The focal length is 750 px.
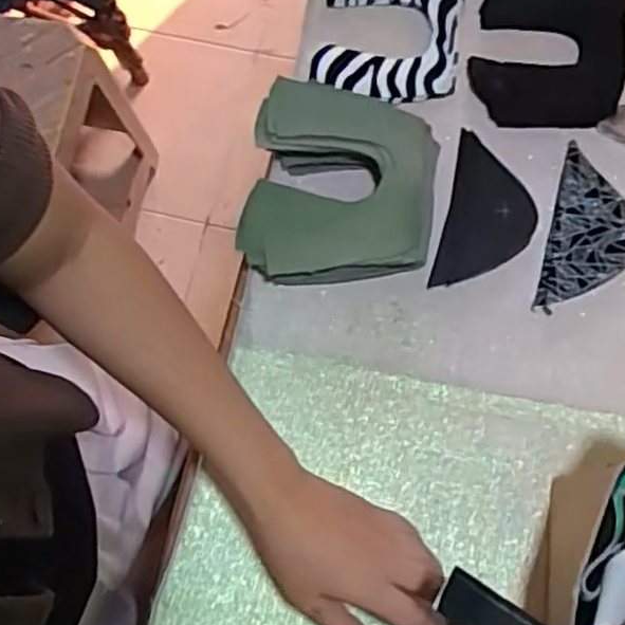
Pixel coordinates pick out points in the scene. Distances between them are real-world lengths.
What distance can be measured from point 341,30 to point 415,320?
0.278 meters

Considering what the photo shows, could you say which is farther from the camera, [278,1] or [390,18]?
[278,1]

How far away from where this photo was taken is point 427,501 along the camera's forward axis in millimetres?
553

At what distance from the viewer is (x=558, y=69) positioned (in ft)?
2.179

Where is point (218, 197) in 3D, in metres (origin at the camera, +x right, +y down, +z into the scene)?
(-0.179, -0.219, 1.418)

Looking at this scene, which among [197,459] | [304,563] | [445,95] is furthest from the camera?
[445,95]

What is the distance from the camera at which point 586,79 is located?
25.97 inches

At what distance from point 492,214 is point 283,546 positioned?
32.3cm

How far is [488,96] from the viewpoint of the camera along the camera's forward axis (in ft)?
2.171

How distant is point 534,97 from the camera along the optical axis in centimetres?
65.8

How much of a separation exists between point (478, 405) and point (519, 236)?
0.143m

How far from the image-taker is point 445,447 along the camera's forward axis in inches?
22.35

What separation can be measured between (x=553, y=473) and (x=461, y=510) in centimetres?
7.3

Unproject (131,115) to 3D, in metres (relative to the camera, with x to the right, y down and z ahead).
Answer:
(-0.332, -0.361, 1.361)

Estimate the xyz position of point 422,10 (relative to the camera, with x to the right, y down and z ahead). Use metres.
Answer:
(0.100, -0.277, 0.688)

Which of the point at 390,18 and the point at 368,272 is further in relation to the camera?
the point at 390,18

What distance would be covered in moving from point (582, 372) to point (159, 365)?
13.02 inches

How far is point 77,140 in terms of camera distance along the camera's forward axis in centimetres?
136.7

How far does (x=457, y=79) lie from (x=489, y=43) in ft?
0.161

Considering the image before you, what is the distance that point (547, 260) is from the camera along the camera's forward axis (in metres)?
0.610

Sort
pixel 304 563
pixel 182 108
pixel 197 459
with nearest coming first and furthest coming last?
pixel 304 563
pixel 197 459
pixel 182 108

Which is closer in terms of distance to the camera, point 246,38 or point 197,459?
point 197,459

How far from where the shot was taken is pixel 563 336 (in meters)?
0.595
